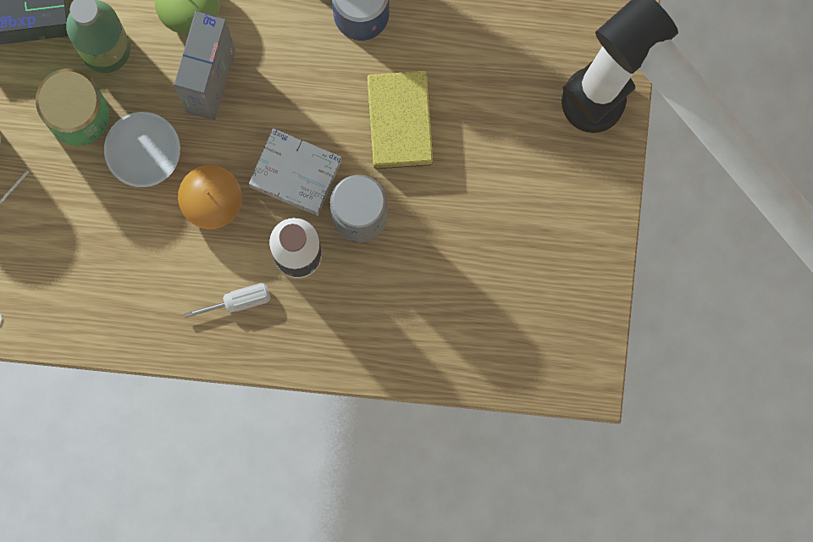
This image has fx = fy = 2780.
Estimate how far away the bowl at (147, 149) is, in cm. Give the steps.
Real size ≈ 8.8 cm
Endpoints: (104, 149), (179, 149)
Apparent size = 179 − 104 = 75 px
Distance = focal length × real size ÷ apparent size = 2780 × 8.8 ÷ 75 = 326.2 cm
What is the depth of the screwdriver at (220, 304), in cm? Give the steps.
Real size ≈ 10.2 cm
Endpoints: (185, 315), (269, 291)
Apparent size = √((269 − 185)² + (315 − 291)²) = 87 px
Distance = focal length × real size ÷ apparent size = 2780 × 10.2 ÷ 87 = 325.9 cm
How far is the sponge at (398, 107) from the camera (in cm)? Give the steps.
Real size ≈ 11.0 cm
Endpoints: (396, 73), (403, 166)
Apparent size = √((403 − 396)² + (166 − 73)²) = 93 px
Distance = focal length × real size ÷ apparent size = 2780 × 11.0 ÷ 93 = 328.8 cm
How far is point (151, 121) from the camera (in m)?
3.26
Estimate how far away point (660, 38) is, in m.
2.78
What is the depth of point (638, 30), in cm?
276.8
